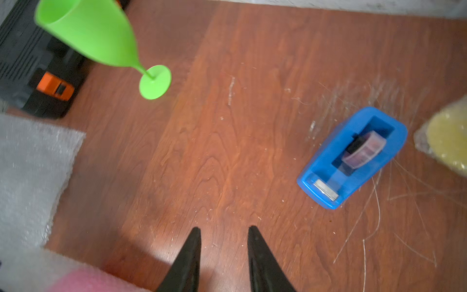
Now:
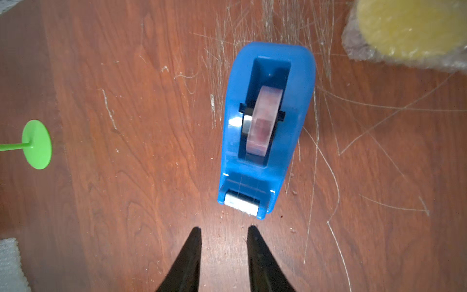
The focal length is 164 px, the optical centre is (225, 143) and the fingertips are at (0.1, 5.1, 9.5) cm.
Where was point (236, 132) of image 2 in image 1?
[341, 147]
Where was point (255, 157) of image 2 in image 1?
[344, 167]
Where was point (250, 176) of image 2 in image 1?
[333, 178]
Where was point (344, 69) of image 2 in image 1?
[409, 152]
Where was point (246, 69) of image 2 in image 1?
[366, 117]
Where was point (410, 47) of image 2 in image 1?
[455, 159]
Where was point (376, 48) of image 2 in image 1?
[434, 149]
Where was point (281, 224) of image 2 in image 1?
[327, 226]
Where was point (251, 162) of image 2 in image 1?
[339, 170]
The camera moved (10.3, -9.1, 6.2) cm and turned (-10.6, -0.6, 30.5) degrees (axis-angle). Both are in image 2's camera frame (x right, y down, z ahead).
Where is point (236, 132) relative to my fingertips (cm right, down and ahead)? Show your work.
Match in image 1: (341, 147)
Lens distortion: small
Without the rotation = (341, 147) rotated by (10.6, 0.6, -30.5) degrees = (326, 54)
Disparity in x = 326 − 236 = 90 px
Pixels from centre = 326 − 225 = 101 px
Depth = (focal length × move right − pixels from centre × move ahead) / disparity = (164 × 10.3 − 101 × 6.2) / 90 = (1689.2 − 626.2) / 90 = 1063 / 90 = 11.8 cm
Right of the camera = (x − centre x) × depth / focal length = (236 − 225) × 11.8 / 164 = 0.8 cm
Down from the camera = (y − centre y) × depth / focal length = (132 − 143) × 11.8 / 164 = -0.8 cm
From the fingertips = (right, down, depth) − fingertips = (0.8, -0.8, 11.8) − (0.1, 5.1, 9.5) = (0.7, -5.9, 2.3) cm
Between the fingers? no
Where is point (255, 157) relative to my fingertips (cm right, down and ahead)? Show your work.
Match in image 1: (344, 167)
Lens distortion: small
Without the rotation = (344, 167) rotated by (10.6, 0.6, -30.5) degrees = (337, 72)
Disparity in y = 72 − 157 = -85 px
Pixels from centre = 72 − 143 = -71 px
Depth = (focal length × move down − pixels from centre × move ahead) / disparity = (164 × (-9.1) − (-71) × 6.2) / (-85) = (-1492.4 − (-440.2)) / (-85) = -1052.2 / (-85) = 12.4 cm
Right of the camera = (x − centre x) × depth / focal length = (255 − 225) × 12.4 / 164 = 2.3 cm
Down from the camera = (y − centre y) × depth / focal length = (157 − 143) × 12.4 / 164 = 1.1 cm
From the fingertips = (right, down, depth) − fingertips = (2.3, 1.1, 12.4) − (0.1, 5.1, 9.5) = (2.2, -4.0, 2.9) cm
Between the fingers? no
